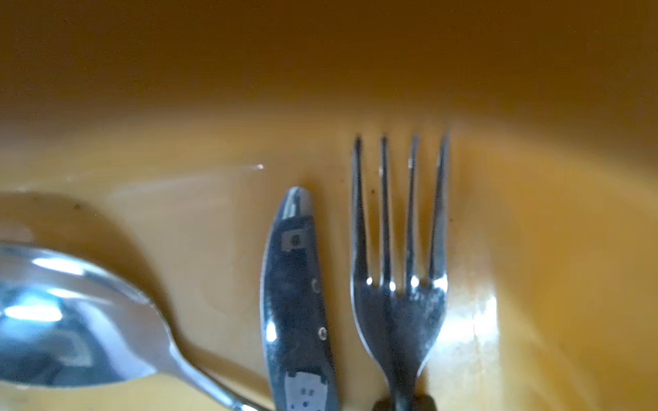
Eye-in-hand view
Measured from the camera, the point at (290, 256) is 9 cm away.
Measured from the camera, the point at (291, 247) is 9 cm away.
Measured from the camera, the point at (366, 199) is 8 cm away.
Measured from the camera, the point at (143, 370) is 10 cm away.
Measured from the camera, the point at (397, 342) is 9 cm away.
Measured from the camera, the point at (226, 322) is 9 cm away.
